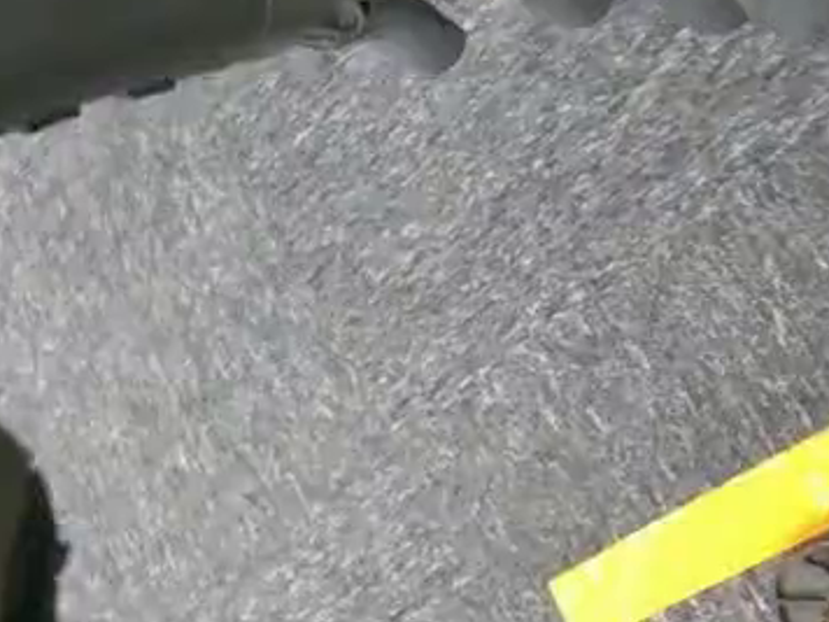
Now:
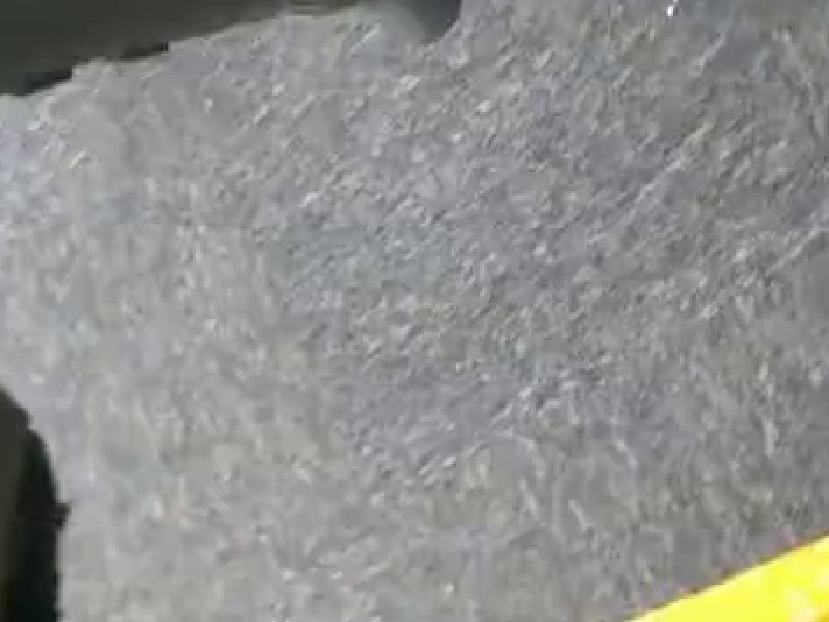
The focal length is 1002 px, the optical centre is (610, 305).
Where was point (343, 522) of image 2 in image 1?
[366, 452]
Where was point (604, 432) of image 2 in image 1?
[615, 338]
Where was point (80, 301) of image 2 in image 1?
[84, 262]
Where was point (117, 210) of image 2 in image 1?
[111, 165]
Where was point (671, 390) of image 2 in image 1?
[679, 290]
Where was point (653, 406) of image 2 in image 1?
[662, 308]
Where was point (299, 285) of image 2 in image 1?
[300, 223]
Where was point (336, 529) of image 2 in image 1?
[360, 460]
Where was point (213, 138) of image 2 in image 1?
[202, 87]
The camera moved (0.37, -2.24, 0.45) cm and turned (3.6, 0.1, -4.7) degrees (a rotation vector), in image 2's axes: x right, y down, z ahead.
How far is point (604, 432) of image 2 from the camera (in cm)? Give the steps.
Match in image 1: (615, 338)
Lens distortion: small
Corrected for the turn = (615, 338) rotated by (-3.6, -0.1, 4.7) degrees = (608, 401)
Disparity in y = 401 - 432 = -31 px
Pixels from centre = 401 - 305 = 96 px
Depth = (focal length · move down - pixels from centre · move ahead) / disparity = (1002 · (-2.24) - 96 · 0.45) / (-31) = (-2244.48 - 43.2) / (-31) = -2287.68 / (-31) = 73.8 cm
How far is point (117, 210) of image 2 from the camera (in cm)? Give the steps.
Match in image 1: (111, 165)
Lens distortion: small
Corrected for the turn = (111, 165) rotated by (-3.6, -0.1, 4.7) degrees = (123, 188)
Disparity in y = 188 - 210 = -22 px
Pixels from centre = 188 - 305 = -117 px
Depth = (focal length · move down - pixels from centre · move ahead) / disparity = (1002 · (-2.24) - (-117) · 0.45) / (-22) = (-2244.48 - (-52.65)) / (-22) = -2191.83 / (-22) = 99.6 cm
